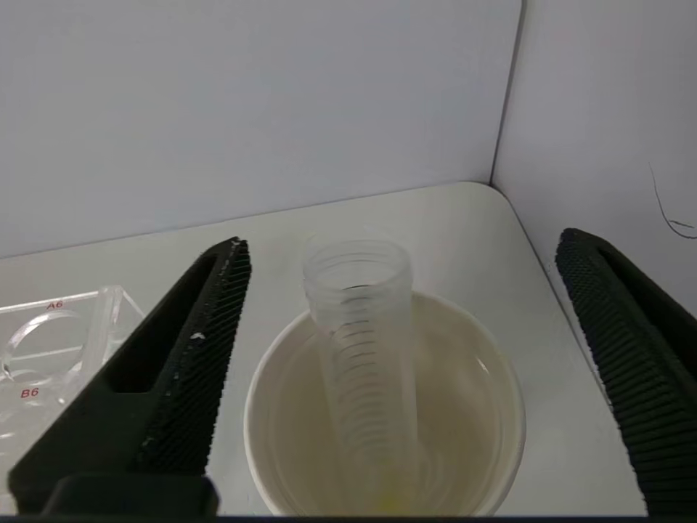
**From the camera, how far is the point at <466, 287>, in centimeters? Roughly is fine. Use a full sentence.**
The z-distance from the camera to the point at <466, 287> is 26 centimeters.

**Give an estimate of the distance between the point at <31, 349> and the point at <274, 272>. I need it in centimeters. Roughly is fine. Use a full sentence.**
Between the point at <31, 349> and the point at <274, 272>, the distance is 12 centimeters.

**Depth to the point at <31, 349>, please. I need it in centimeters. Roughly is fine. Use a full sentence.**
The distance between the lens and the point at <31, 349> is 19 centimeters.

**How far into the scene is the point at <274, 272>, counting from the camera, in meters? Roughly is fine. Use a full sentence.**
Along the camera's viewing axis, the point at <274, 272> is 0.28 meters out.

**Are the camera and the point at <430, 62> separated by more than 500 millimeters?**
no

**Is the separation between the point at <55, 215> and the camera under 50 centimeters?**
yes

